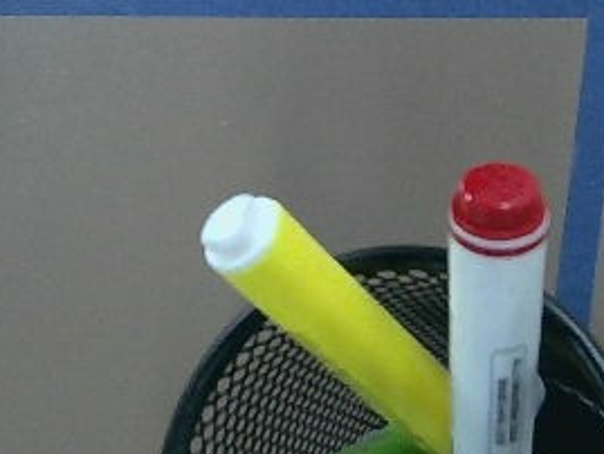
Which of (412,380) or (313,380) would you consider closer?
(412,380)

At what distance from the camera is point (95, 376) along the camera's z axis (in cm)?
32.6

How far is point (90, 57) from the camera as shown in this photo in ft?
1.20

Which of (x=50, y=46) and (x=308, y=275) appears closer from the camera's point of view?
(x=308, y=275)

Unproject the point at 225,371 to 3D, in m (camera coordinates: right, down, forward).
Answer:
(-0.015, 0.029, 0.210)

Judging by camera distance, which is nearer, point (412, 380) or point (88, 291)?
point (412, 380)

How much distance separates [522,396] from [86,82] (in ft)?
0.76

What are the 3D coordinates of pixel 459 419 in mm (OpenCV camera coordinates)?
(28, 34, 186)

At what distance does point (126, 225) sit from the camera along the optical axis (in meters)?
0.34

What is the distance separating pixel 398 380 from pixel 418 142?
12.7 cm

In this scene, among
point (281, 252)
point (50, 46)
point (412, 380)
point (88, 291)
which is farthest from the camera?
point (50, 46)

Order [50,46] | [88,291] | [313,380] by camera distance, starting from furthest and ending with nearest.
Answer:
[50,46], [88,291], [313,380]

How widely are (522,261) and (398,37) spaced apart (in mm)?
174

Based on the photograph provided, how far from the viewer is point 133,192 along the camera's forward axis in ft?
1.12

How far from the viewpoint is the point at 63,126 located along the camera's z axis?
0.36 meters

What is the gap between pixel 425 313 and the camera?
22.1 centimetres

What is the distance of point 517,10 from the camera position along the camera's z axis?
1.012 ft

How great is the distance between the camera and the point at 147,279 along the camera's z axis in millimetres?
329

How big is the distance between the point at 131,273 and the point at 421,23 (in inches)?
4.74

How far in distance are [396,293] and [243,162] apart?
129 millimetres

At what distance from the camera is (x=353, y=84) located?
0.32 metres

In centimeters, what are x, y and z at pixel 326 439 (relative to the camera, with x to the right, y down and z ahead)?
(0.6, 5.1, 25.4)

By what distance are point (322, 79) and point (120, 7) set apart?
0.09 m
